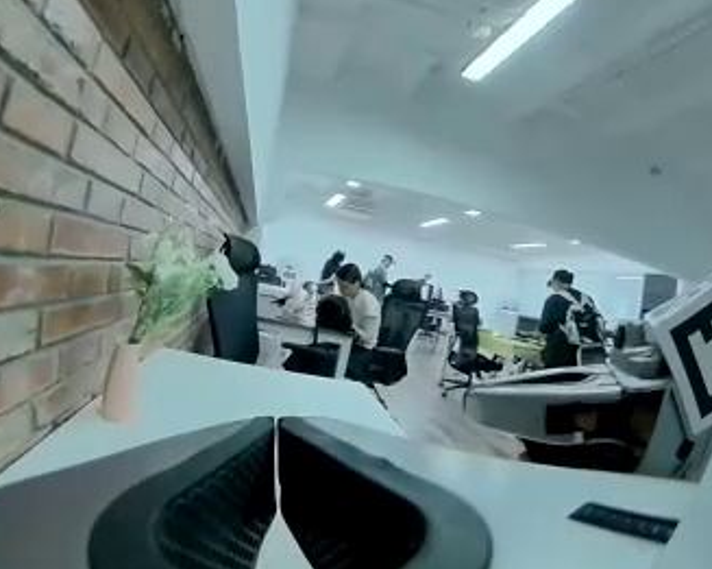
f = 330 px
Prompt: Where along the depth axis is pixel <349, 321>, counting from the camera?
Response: 180cm

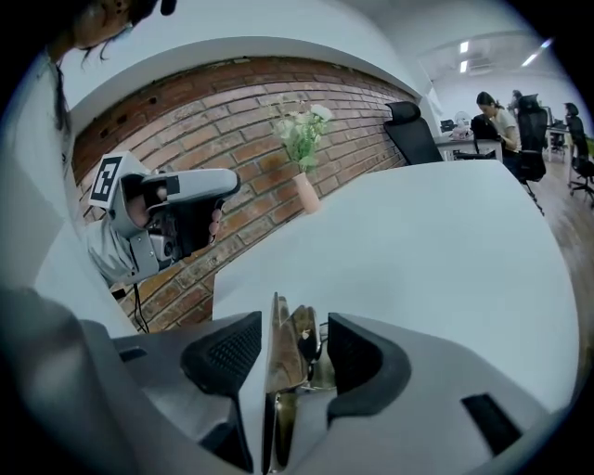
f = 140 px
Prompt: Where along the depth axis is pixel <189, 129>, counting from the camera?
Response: 29cm

